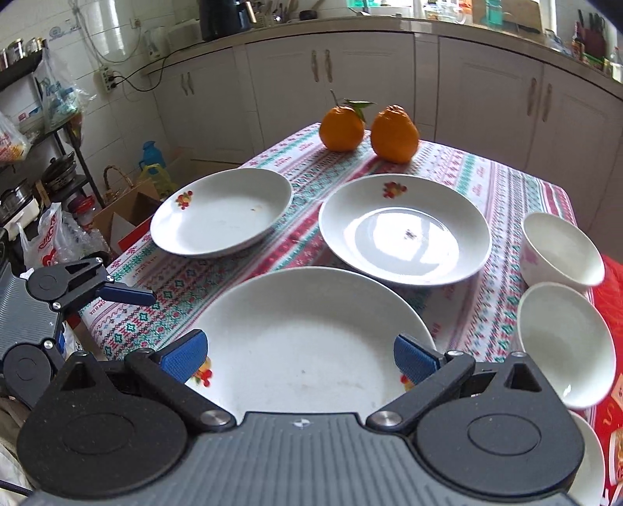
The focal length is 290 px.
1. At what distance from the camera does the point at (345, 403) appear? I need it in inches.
I'd say 7 inches.
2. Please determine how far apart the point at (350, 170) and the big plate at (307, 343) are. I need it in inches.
Close to 12 inches.
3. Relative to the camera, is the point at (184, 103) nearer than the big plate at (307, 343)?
No.
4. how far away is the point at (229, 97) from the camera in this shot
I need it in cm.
Approximately 127 centimetres.
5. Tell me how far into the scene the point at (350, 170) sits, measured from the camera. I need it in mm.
Its depth is about 427 millimetres.
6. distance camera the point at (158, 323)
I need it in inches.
About 10 inches.
